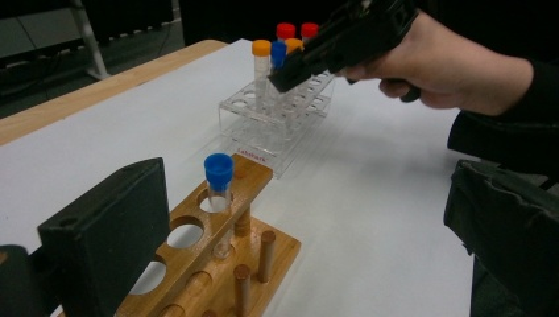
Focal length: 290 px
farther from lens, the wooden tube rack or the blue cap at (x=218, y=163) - the wooden tube rack
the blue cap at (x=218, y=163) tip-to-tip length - 2.1 cm
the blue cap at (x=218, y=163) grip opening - 1.5 cm
